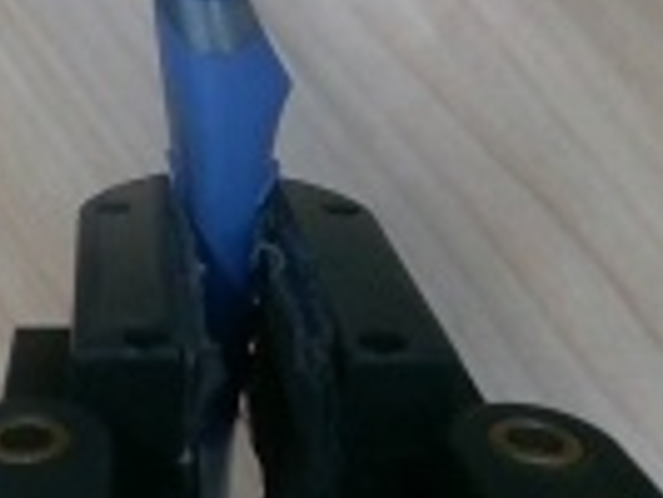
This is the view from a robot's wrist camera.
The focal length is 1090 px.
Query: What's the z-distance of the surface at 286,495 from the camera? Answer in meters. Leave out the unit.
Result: 0.086
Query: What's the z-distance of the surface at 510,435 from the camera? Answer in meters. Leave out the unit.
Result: 0.077
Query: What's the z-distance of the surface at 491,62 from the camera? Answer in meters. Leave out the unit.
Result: 0.230
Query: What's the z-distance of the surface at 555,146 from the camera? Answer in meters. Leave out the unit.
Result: 0.229
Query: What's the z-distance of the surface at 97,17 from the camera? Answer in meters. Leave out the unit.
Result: 0.212
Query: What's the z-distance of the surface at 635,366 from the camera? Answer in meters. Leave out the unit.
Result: 0.221
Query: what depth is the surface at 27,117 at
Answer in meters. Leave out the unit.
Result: 0.203
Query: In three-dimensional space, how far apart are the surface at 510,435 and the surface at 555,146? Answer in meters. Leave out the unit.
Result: 0.158
